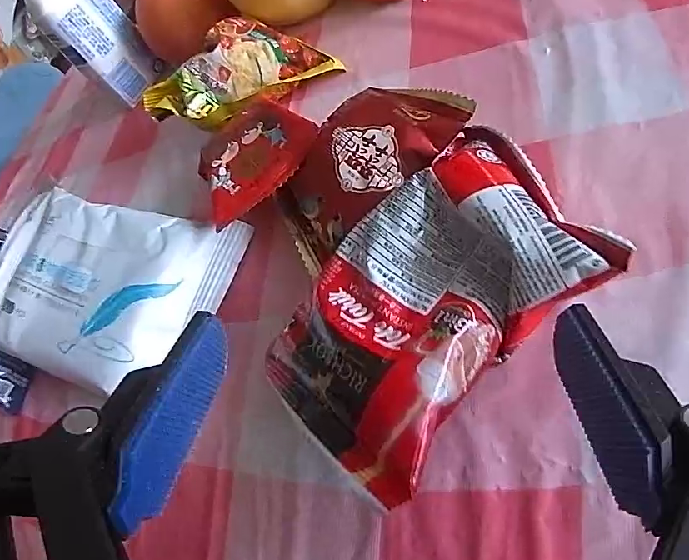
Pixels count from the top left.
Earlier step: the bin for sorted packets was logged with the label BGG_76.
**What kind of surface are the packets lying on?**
A red and white checkered tablecloth

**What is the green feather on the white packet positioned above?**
The feather on the white packet is blue, not green, and it sits above a thin looping line.

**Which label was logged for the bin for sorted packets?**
The bin for sorted packets was logged as BGG_76.

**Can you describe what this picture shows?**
Two gripper fingers with blue pads reach toward a group of shiny red packets on a checkered cloth, with a white packet, a yellow and red wrapper and some fruit nearby.

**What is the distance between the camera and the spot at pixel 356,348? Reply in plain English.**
136 millimetres from the camera.

